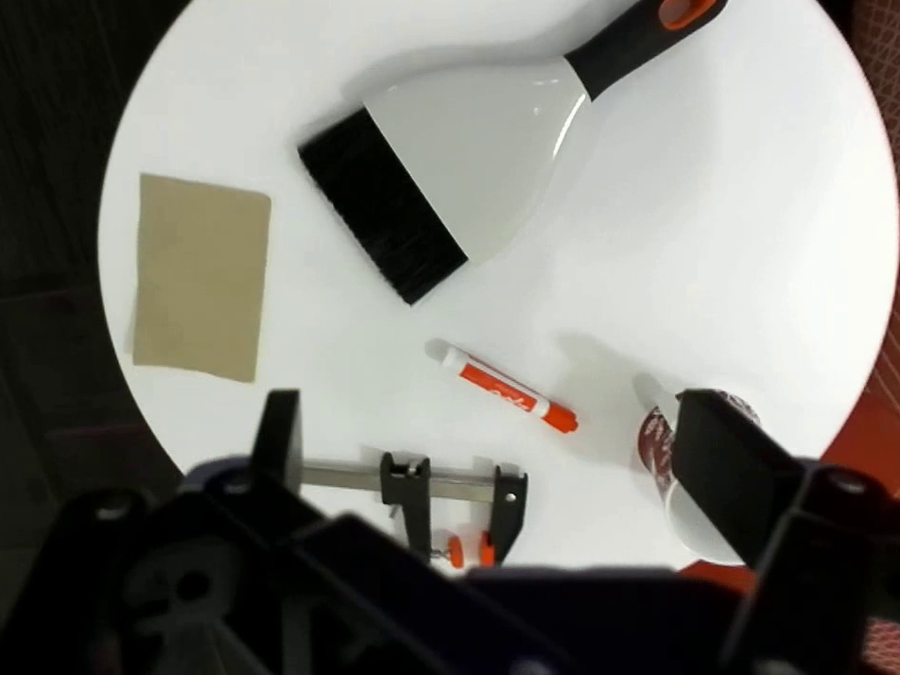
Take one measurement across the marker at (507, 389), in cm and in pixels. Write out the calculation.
Real size ≈ 13.8 cm
Edges: (427, 345), (577, 428)
Apparent size = sqrt((577 - 427)^2 + (428 - 345)^2) = 171 px
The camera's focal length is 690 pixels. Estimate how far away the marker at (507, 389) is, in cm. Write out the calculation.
Distance = focal length * real size / apparent size = 690 * 13.8 / 171 = 55.7 cm
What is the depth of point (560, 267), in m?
0.519
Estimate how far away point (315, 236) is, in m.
0.531
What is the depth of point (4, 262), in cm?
129.5
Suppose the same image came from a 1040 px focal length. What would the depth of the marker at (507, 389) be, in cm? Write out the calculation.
Distance = focal length * real size / apparent size = 1040 * 13.8 / 171 = 83.9 cm
